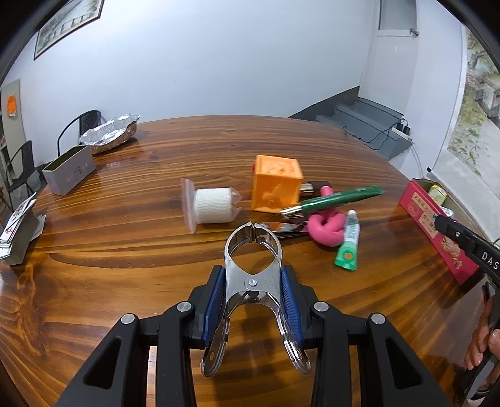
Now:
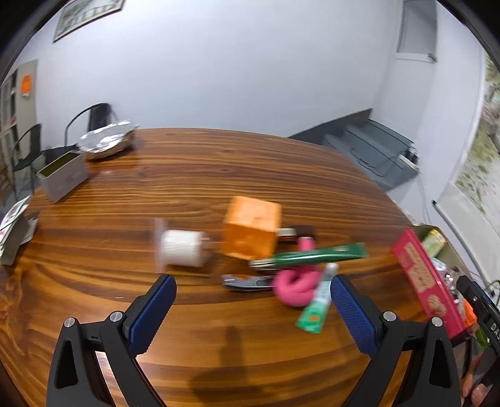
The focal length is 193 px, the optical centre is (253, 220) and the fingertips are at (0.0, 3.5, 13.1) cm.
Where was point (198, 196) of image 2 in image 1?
[215, 167]
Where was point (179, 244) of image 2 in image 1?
[212, 199]
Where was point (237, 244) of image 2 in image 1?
[264, 196]
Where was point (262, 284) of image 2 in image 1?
[294, 230]
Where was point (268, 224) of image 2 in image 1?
[293, 174]
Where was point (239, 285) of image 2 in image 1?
[275, 231]
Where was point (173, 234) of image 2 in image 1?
[204, 192]
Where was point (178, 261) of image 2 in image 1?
[211, 217]
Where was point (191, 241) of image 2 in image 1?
[223, 195]
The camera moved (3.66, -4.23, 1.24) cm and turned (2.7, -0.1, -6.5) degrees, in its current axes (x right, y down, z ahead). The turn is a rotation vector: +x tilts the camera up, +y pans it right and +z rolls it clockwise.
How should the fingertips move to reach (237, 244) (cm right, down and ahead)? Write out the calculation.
Same point in image 1: (264, 196)
Lens distortion: small
Without the rotation = (264, 196) rotated by (-2.7, 0.1, 6.5) degrees = (266, 207)
Shift in y = 207 − 244 = -37 px
Pixels from centre = 207 − 220 = -13 px
Depth = (focal length × move down − pixels from centre × move ahead) / shift = (193 × (-4.23) − (-13) × 1.24) / (-37) = (-816.39 − (-16.12)) / (-37) = -800.27 / (-37) = 21.6 cm
Right of the camera = (x − centre x) × depth / focal length = (237 − 253) × 21.6 / 193 = -1.8 cm
Down from the camera = (y − centre y) × depth / focal length = (244 − 220) × 21.6 / 193 = 2.7 cm
From the fingertips = (right, down, depth) − fingertips = (-1.8, 2.7, 21.6) − (0.0, 3.5, 13.1) = (-1.8, -0.8, 8.5) cm
Between the fingers? no
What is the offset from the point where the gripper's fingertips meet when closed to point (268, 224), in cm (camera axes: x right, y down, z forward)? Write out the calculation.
Same point in image 1: (293, 174)
Lens distortion: small
Without the rotation = (293, 174) rotated by (-2.7, 0.1, 6.5) degrees = (297, 188)
Shift in y = 188 − 224 = -36 px
Pixels from centre = 188 − 220 = -32 px
Depth = (focal length × move down − pixels from centre × move ahead) / shift = (193 × (-4.23) − (-32) × 1.24) / (-36) = (-816.39 − (-39.68)) / (-36) = -776.71 / (-36) = 21.6 cm
Right of the camera = (x − centre x) × depth / focal length = (268 − 253) × 21.6 / 193 = 1.7 cm
Down from the camera = (y − centre y) × depth / focal length = (224 − 220) × 21.6 / 193 = 0.4 cm
From the fingertips = (right, down, depth) − fingertips = (1.7, 0.4, 21.6) − (0.0, 3.5, 13.1) = (1.7, -3.1, 8.5) cm
Between the fingers? no
